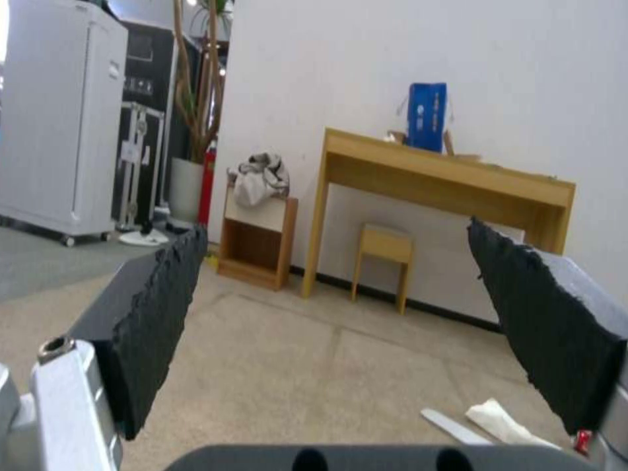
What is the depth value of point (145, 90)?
2.85 meters
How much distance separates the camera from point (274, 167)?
1.94 meters
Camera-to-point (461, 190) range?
2.02 meters
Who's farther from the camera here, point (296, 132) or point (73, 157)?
point (296, 132)
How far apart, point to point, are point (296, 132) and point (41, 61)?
1.51 meters
